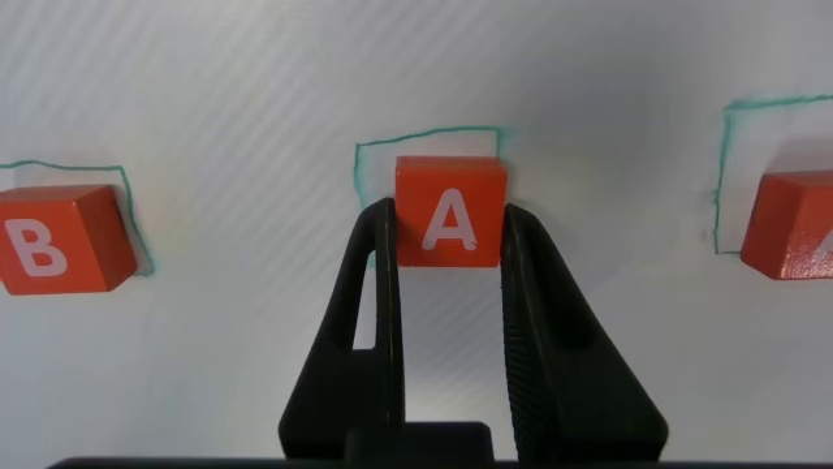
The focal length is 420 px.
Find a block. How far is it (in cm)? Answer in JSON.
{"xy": [65, 245], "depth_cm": 11.7}
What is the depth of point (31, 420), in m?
0.162
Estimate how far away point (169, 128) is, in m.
0.119
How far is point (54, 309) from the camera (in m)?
0.143
